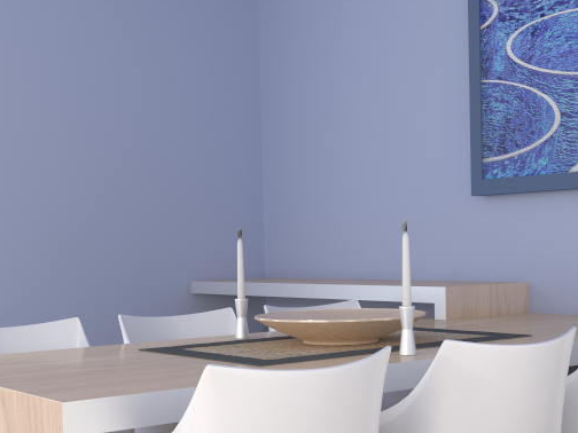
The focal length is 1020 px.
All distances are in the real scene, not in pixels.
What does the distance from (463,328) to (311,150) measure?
199 centimetres

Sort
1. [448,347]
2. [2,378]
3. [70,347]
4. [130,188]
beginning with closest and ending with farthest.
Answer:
[448,347]
[2,378]
[70,347]
[130,188]

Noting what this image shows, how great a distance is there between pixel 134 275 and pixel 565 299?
2.16 meters

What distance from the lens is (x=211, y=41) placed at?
532 cm

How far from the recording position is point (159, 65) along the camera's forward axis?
202 inches

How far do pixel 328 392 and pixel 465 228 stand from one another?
8.19 feet

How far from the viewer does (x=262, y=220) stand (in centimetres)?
546

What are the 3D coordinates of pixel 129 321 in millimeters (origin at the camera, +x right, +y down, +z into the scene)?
(-525, 346, 3358)

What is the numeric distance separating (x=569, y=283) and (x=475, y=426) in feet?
5.83

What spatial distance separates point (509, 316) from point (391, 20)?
157 cm

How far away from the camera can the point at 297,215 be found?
206 inches

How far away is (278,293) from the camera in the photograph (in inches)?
180

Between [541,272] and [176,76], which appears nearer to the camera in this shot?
[541,272]

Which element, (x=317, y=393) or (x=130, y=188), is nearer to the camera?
(x=317, y=393)

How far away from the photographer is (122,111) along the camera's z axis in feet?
16.4

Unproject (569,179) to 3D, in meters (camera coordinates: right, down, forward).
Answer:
(1.04, -0.14, 3.74)

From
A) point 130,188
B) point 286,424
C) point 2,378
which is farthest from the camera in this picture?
point 130,188

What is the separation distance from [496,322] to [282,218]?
199cm

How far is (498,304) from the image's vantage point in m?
3.88

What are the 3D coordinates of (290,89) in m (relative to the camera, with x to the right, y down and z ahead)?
(0.01, -0.65, 5.27)

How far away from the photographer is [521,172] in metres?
3.93

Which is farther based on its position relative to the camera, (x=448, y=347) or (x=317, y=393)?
(x=448, y=347)

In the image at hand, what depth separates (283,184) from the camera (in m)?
5.32
